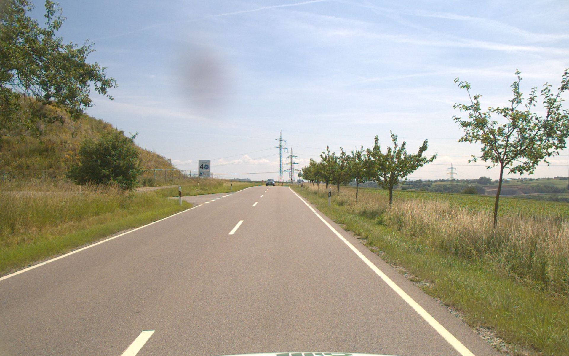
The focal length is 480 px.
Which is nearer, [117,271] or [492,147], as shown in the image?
[117,271]

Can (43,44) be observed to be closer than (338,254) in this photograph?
No

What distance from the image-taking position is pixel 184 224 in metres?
15.7

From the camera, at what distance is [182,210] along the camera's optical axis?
2281cm

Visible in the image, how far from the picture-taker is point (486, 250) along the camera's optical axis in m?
10.3

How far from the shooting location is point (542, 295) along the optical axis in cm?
679

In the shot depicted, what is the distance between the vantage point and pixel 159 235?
1303cm

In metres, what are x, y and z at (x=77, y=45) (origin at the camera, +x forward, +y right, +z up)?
(14.05, -6.22, 3.63)

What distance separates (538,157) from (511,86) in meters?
2.02

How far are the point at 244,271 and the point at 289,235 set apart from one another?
5183 millimetres

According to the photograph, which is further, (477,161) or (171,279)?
(477,161)

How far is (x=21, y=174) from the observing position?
167ft

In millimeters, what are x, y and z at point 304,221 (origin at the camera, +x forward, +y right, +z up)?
(17316, 540, -1585)

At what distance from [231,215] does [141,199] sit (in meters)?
6.99

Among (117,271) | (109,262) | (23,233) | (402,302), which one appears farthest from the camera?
(23,233)

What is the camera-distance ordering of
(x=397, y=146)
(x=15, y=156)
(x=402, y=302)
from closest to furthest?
(x=402, y=302) < (x=397, y=146) < (x=15, y=156)

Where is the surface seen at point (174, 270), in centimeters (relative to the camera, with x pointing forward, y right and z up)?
(788, -189, -150)

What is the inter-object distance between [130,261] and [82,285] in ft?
6.03

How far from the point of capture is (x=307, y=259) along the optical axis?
9036 mm

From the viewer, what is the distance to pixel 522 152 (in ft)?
40.4

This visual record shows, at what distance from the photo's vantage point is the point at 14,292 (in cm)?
657

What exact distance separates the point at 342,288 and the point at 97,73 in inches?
418

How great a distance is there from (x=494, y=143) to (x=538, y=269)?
5.02 metres
